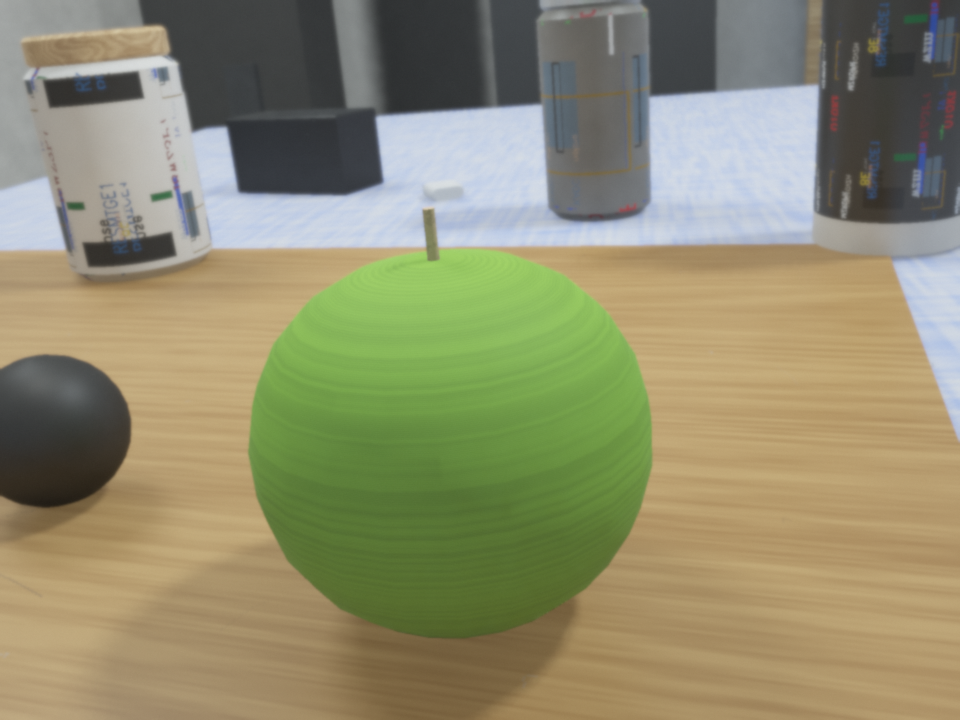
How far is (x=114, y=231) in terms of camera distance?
0.486 m

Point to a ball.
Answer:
(59, 430)

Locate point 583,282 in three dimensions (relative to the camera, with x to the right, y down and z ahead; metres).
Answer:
(0.048, -0.036, 0.425)

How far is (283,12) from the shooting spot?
9.482ft

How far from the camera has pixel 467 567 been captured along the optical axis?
156 millimetres

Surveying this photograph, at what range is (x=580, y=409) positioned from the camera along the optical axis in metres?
0.159

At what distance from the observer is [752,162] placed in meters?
0.693

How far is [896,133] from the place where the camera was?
404 mm

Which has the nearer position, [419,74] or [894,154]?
[894,154]

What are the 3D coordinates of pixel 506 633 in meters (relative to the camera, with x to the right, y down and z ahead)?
(0.005, 0.057, 0.190)

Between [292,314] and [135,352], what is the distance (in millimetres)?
70

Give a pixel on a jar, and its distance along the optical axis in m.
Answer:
[595,108], 0.520 m

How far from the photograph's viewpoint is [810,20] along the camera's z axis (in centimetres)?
211.0

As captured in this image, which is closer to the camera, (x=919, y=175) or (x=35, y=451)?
(x=35, y=451)

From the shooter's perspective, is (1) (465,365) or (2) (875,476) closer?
(1) (465,365)

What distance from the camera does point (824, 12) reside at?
419mm

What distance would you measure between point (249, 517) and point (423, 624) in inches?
3.66

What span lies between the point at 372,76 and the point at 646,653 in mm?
3446

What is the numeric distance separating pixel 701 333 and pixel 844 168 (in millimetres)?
137
